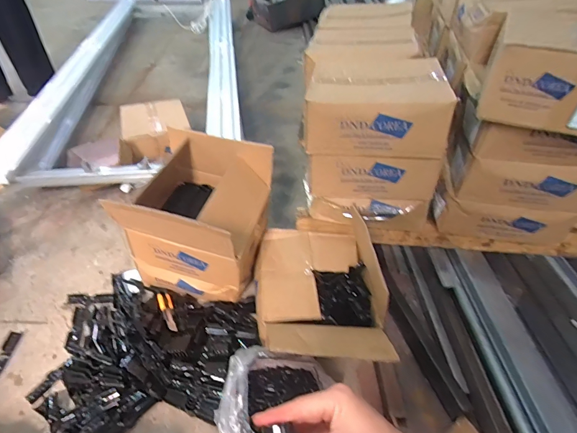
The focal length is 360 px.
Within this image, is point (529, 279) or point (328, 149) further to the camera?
point (529, 279)

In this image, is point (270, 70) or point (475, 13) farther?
point (270, 70)

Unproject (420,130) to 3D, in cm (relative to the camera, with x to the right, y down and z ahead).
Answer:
(28.3, -18.7, 81.0)

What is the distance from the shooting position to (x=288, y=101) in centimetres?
193.5

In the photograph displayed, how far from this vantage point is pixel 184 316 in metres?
0.94

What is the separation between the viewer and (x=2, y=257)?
1075mm

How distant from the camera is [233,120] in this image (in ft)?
4.60

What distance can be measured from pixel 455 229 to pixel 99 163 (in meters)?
1.24

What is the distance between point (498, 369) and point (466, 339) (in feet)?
0.30

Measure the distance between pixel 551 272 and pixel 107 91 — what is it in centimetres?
230.4

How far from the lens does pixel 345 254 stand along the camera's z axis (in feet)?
3.38

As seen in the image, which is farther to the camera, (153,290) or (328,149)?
(153,290)

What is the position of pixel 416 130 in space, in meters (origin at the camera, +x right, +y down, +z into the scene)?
(0.276, -0.186, 0.811)

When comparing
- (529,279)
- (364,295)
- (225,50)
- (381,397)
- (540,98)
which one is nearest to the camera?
(540,98)

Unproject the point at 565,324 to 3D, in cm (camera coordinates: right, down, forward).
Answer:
(71.9, 28.2, 101.0)

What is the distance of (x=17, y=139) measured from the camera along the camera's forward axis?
1313mm

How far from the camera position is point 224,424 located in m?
0.72

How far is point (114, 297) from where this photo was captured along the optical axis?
98.8 cm

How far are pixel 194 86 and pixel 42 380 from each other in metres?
1.59

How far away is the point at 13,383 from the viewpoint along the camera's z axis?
0.81 m

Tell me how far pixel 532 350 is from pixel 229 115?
47.84 inches

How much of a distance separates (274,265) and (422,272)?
0.46m

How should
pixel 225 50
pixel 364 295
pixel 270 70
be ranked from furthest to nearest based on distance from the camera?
pixel 270 70 → pixel 225 50 → pixel 364 295
